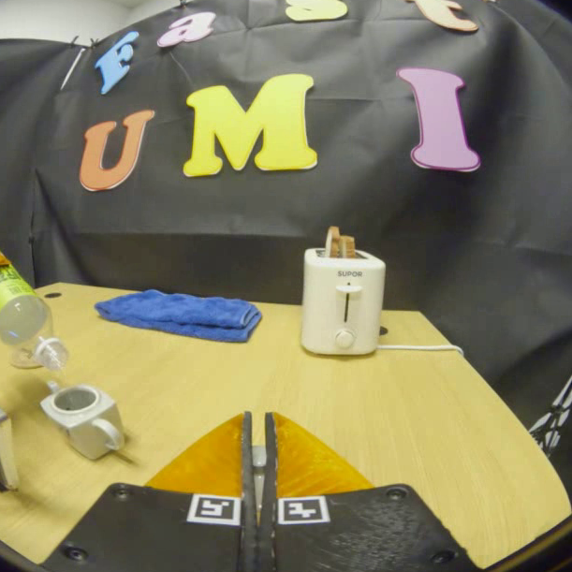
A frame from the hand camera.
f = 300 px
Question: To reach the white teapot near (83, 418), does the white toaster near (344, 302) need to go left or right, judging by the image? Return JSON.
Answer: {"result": "left"}

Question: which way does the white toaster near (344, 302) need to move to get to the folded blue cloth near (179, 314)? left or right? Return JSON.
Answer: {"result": "left"}

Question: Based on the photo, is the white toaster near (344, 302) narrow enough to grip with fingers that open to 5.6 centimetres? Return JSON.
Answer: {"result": false}

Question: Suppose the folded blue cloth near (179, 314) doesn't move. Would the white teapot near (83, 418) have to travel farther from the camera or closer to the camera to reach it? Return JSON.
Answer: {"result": "farther"}

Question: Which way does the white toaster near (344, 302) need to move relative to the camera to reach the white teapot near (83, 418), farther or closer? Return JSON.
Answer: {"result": "closer"}

